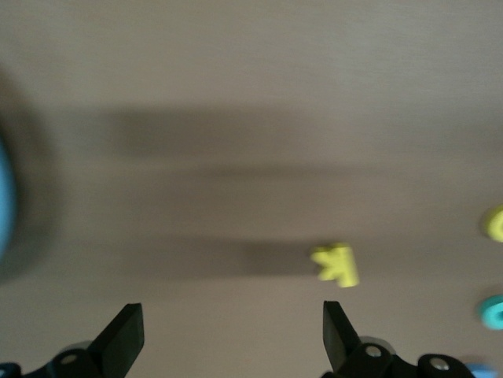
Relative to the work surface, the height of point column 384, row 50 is 0.0 cm.
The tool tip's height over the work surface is 5.8 cm.
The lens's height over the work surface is 19.3 cm.
